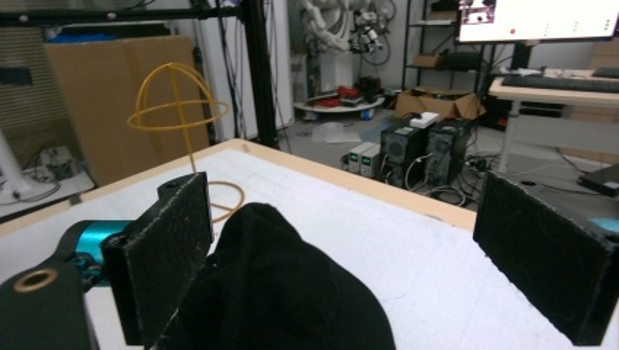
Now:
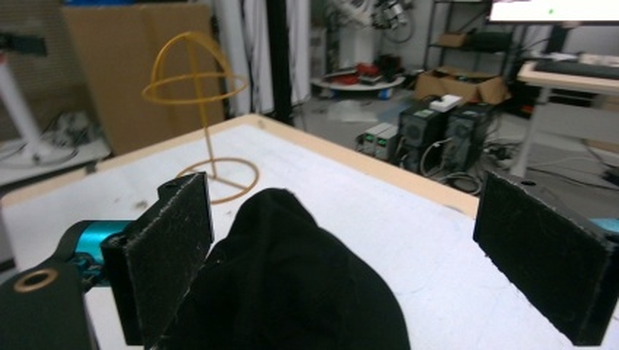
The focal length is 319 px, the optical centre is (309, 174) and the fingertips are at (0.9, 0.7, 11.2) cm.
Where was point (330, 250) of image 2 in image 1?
[311, 257]
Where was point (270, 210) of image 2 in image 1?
[252, 221]
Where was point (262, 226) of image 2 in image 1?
[244, 237]
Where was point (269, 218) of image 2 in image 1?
[251, 228]
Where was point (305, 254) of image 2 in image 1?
[287, 261]
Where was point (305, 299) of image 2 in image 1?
[289, 303]
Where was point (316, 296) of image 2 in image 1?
[298, 300]
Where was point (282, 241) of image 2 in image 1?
[264, 250]
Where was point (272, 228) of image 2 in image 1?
[254, 238]
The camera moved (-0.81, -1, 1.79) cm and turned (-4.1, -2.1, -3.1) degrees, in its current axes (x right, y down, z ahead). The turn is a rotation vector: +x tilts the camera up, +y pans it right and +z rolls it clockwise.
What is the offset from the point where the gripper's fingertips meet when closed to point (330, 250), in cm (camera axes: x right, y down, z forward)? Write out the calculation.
Same point in image 1: (311, 257)
Lens distortion: small
With the camera's turn undone = (311, 257) rotated by (4.1, 2.1, 3.1) degrees = (319, 233)
Disparity in y = 233 - 250 = -17 px
Pixels from centre = 233 - 174 = 59 px
Depth = (focal length × move down - pixels from centre × move ahead) / disparity = (319 × (-1) - 59 × 1.79) / (-17) = (-319 - 105.61) / (-17) = -424.61 / (-17) = 25.0 cm
Right of the camera = (x - centre x) × depth / focal length = (330 - 309) × 25.0 / 319 = 1.6 cm
Down from the camera = (y - centre y) × depth / focal length = (250 - 174) × 25.0 / 319 = 6.0 cm
Offset = (right, down, depth) - fingertips = (1.6, 6.0, 25.0) - (0.9, 0.7, 11.2) = (0.7, 5.3, 13.8) cm
Between the fingers? no
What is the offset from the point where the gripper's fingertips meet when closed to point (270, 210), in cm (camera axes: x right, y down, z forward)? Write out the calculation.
Same point in image 1: (252, 221)
Lens distortion: small
With the camera's turn undone = (252, 221) rotated by (4.1, 2.1, 3.1) degrees = (263, 195)
Disparity in y = 195 - 210 = -15 px
Pixels from centre = 195 - 174 = 21 px
Depth = (focal length × move down - pixels from centre × move ahead) / disparity = (319 × (-1) - 21 × 1.79) / (-15) = (-319 - 37.59) / (-15) = -356.59 / (-15) = 23.8 cm
Right of the camera = (x - centre x) × depth / focal length = (270 - 309) × 23.8 / 319 = -2.9 cm
Down from the camera = (y - centre y) × depth / focal length = (210 - 174) × 23.8 / 319 = 2.7 cm
Offset = (right, down, depth) - fingertips = (-2.9, 2.7, 23.8) - (0.9, 0.7, 11.2) = (-3.8, 2.0, 12.6) cm
Between the fingers? no
